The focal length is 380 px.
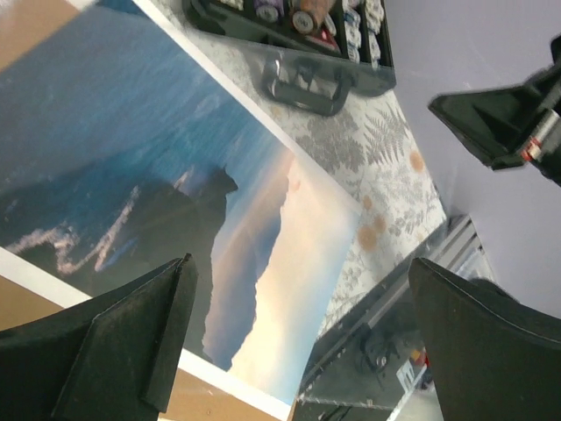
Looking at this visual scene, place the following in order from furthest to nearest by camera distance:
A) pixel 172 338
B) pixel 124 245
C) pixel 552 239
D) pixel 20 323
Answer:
pixel 552 239
pixel 124 245
pixel 20 323
pixel 172 338

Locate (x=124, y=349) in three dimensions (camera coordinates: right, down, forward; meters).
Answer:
(-0.038, 0.034, 0.094)

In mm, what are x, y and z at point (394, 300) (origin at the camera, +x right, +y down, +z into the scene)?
(171, 134, 548)

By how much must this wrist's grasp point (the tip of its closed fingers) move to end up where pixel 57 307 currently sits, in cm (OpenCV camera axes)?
(-18.3, 5.6, 15.7)

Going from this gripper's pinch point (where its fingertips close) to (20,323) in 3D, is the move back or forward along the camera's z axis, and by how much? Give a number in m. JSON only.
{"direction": "forward", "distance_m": 0.141}

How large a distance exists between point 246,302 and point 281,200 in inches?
5.11

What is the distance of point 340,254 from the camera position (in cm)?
50.1

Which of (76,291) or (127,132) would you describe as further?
(127,132)

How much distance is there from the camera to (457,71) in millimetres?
650

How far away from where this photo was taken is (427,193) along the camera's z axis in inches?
26.35

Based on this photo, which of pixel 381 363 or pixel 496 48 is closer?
pixel 381 363

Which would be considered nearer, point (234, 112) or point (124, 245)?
point (124, 245)

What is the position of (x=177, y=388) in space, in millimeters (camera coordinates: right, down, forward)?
(-92, 160, 342)

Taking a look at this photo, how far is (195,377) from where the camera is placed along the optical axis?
354 millimetres

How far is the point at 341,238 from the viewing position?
508mm

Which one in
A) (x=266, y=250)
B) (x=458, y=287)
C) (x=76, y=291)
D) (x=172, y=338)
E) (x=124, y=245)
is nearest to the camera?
(x=458, y=287)

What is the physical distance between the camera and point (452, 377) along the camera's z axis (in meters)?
0.10

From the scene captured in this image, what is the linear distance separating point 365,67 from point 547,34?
0.945 feet

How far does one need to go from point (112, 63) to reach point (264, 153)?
0.18 meters

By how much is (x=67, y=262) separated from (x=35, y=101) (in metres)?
0.14

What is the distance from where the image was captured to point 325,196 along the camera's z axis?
509mm

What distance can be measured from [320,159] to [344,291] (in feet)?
0.60

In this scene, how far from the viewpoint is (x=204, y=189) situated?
40.4cm

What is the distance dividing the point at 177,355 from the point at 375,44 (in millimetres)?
582

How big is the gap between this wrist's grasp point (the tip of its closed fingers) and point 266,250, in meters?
0.29

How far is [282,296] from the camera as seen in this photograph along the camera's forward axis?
43.1cm

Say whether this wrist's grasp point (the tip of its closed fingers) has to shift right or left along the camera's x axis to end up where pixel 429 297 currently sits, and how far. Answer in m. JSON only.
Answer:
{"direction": "right", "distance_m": 0.041}
